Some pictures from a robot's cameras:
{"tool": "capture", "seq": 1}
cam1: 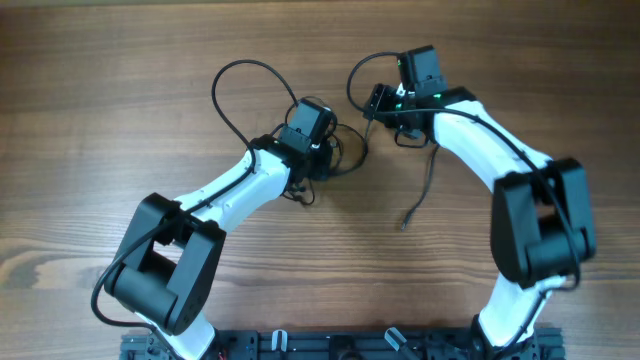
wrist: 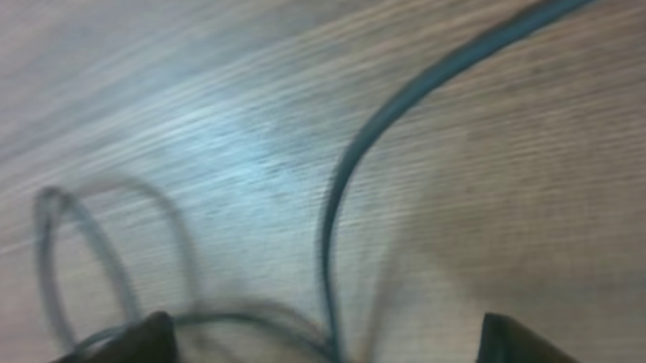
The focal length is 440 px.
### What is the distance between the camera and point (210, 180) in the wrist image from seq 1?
The depth is 0.178 m.

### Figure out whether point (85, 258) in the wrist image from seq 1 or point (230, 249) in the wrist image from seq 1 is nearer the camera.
Point (230, 249) in the wrist image from seq 1 sits closer.

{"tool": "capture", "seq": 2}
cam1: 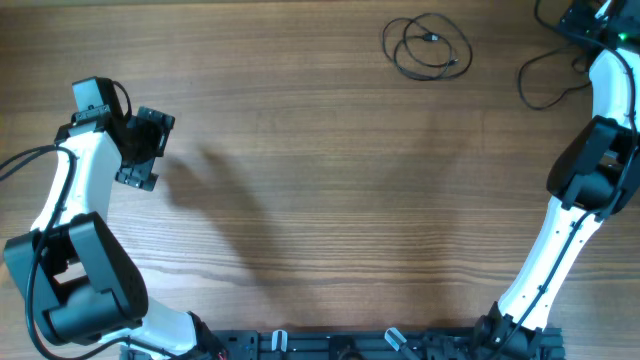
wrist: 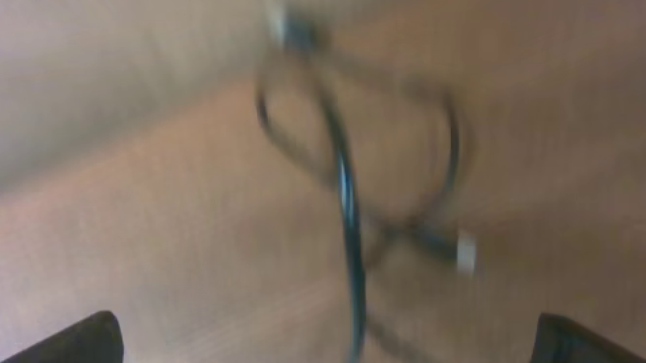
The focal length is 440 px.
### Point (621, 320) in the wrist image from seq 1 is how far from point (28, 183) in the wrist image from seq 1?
It's about 0.265 m.

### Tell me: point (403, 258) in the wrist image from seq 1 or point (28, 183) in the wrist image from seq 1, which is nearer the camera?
That would be point (403, 258) in the wrist image from seq 1.

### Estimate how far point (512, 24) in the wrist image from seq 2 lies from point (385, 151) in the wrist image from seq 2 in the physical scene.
It's about 0.096 m.

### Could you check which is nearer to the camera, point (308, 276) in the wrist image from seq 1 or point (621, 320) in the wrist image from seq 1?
Point (621, 320) in the wrist image from seq 1 is closer to the camera.

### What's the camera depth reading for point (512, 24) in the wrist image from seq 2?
0.215 m or so.

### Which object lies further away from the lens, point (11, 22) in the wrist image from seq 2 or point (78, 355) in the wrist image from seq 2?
Point (11, 22) in the wrist image from seq 2 is farther.

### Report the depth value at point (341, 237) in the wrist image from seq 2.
0.182 m, roughly.

